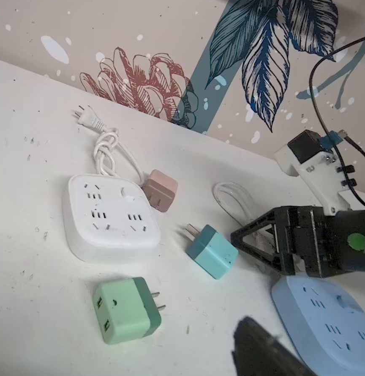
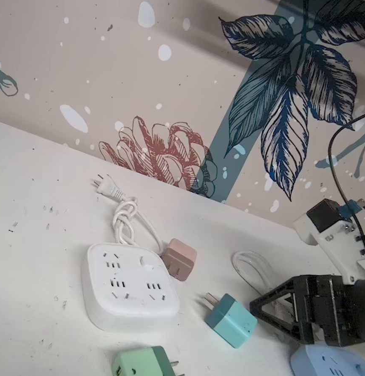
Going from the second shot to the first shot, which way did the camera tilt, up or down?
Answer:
Down.
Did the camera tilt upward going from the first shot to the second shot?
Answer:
Yes.
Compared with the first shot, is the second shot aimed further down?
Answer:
No.
